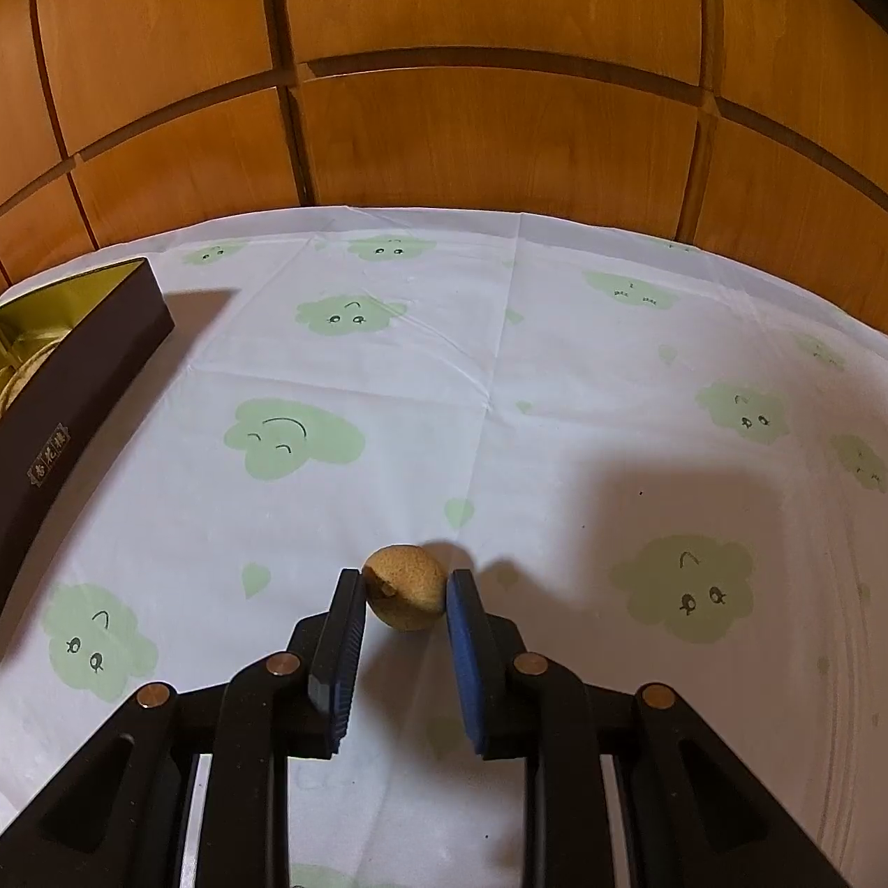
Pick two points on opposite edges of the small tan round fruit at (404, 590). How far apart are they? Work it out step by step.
True span ≈ 2.7 cm
Opposite edges: (404, 544), (404, 631)
Apparent span = 631 - 544 = 87 px
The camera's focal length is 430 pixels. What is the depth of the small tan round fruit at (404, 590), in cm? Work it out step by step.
Depth = focal length × true span / apparent span = 430 × 2.7 / 87 = 13.3 cm
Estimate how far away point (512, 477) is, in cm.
16.7
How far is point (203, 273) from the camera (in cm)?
30.6
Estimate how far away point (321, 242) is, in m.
0.315
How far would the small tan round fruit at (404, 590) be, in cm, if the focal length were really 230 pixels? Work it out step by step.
Depth = focal length × true span / apparent span = 230 × 2.7 / 87 = 7.1 cm
